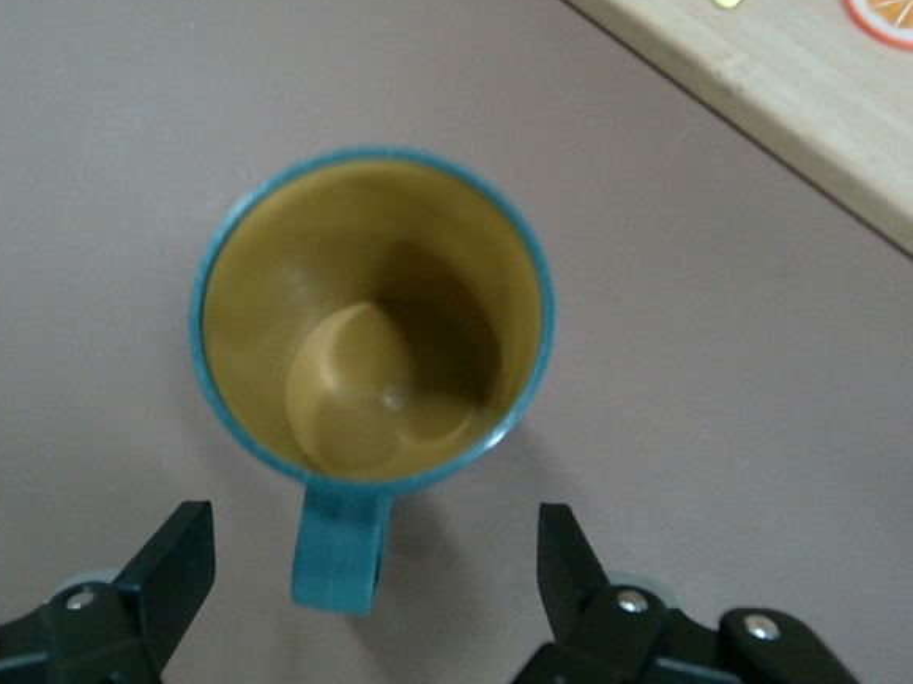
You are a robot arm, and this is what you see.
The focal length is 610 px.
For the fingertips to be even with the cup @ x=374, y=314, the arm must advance 64mm.
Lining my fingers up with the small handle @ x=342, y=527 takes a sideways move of 5mm to the left.
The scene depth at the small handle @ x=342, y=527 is 133mm.
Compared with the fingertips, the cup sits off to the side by 4mm to the left.
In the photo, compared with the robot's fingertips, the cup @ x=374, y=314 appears higher.
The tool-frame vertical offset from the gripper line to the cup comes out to 56mm up.
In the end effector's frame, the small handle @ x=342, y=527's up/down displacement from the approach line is 18mm up.
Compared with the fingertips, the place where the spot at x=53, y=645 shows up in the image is lower.
